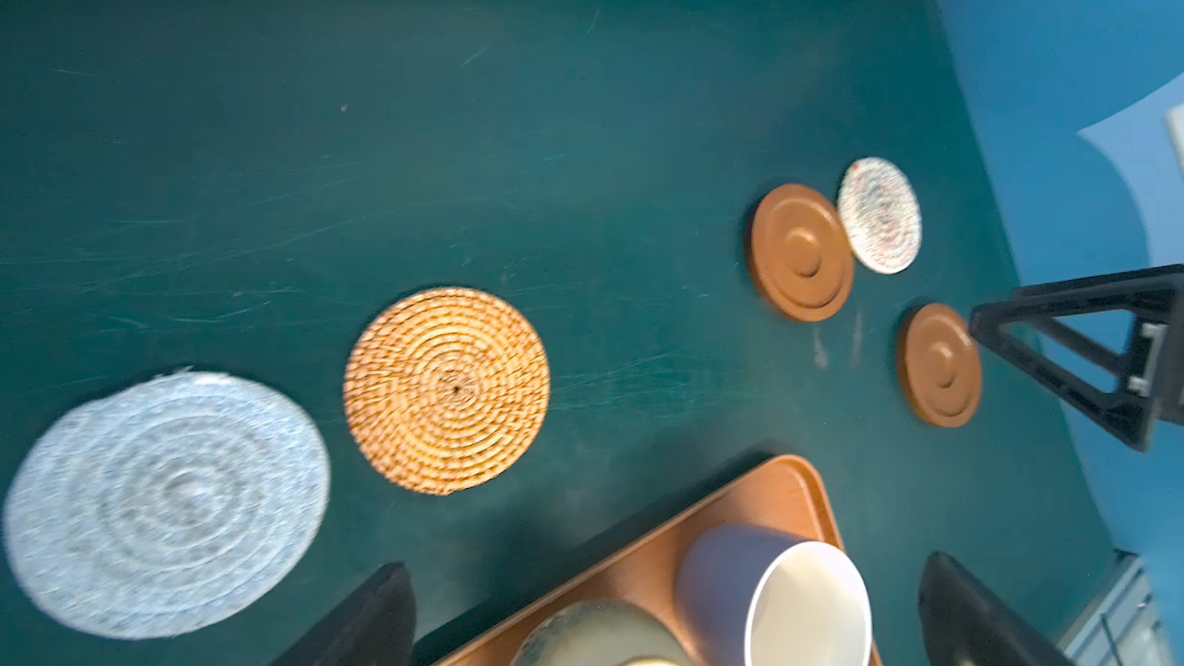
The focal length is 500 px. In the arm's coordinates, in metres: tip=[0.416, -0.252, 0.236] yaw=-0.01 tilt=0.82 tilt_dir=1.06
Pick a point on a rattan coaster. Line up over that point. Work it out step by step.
Rattan coaster: pixel (445, 382)
Where the gripper would land: (478, 469)
Error right in the image ≈ -0.021 m
Error up in the image ≈ 0.045 m
Image right, in the arm's axes = (cos(yaw), sin(yaw)) = (cos(-0.01), sin(-0.01)) = (1.000, -0.010)
Image up, in the arm's axes = (-sin(yaw), cos(yaw)) = (0.010, 1.000)
Move = error right * image right + error up * image up = -0.021 * (1.000, -0.010) + 0.045 * (0.010, 1.000) = (-0.021, 0.045) m
Target = tip + move = (0.416, -0.252) + (-0.021, 0.045) = (0.395, -0.207) m
Distance to move = sqrt((-0.021)^2 + 0.045^2) = 0.050 m
Lined up already (within 0.02 m)? 0.050 >= 0.02, so no
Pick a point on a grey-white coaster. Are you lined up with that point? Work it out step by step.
Grey-white coaster: pixel (164, 511)
Where the gripper would land: (478, 469)
Error right in the image ≈ -0.131 m
Error up in the image ≈ -0.009 m
Image right, in the arm's axes = (cos(yaw), sin(yaw)) = (cos(-0.01), sin(-0.01)) = (1.000, -0.010)
Image up, in the arm's axes = (-sin(yaw), cos(yaw)) = (0.010, 1.000)
Move = error right * image right + error up * image up = -0.131 * (1.000, -0.010) + (-0.009) * (0.010, 1.000) = (-0.131, -0.008) m
Target = tip + move = (0.416, -0.252) + (-0.131, -0.008) = (0.285, -0.260) m
Distance to move = sqrt((-0.131)^2 + (-0.008)^2) = 0.131 m
Lined up (within 0.02 m)? 0.131 >= 0.02, so no
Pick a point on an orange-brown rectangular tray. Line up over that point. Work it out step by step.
Orange-brown rectangular tray: pixel (776, 498)
Where the gripper would land: (478, 469)
Error right in the image ≈ 0.210 m
Error up in the image ≈ -0.029 m
Image right, in the arm's axes = (cos(yaw), sin(yaw)) = (cos(-0.01), sin(-0.01)) = (1.000, -0.010)
Image up, in the arm's axes = (-sin(yaw), cos(yaw)) = (0.010, 1.000)
Move = error right * image right + error up * image up = 0.210 * (1.000, -0.010) + (-0.029) * (0.010, 1.000) = (0.210, -0.031) m
Target = tip + move = (0.416, -0.252) + (0.210, -0.031) = (0.626, -0.283) m
Distance to move = sqrt(0.210^2 + (-0.031)^2) = 0.212 m
Lined up already (within 0.02 m)? 0.212 >= 0.02, so no
